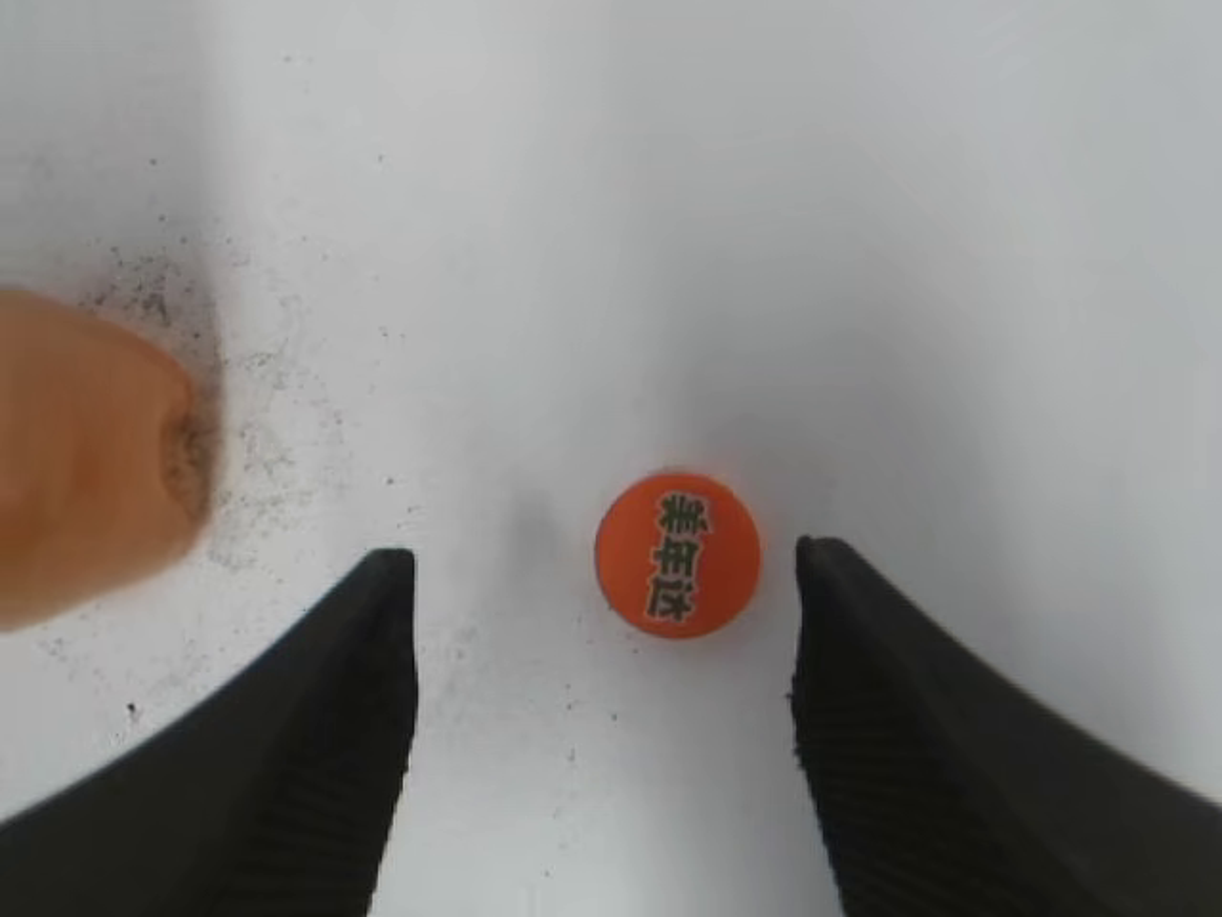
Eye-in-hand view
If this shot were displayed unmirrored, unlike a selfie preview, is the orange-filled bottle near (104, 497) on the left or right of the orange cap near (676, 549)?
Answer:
Left.
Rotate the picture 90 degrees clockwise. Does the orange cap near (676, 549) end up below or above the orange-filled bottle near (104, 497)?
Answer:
Below.
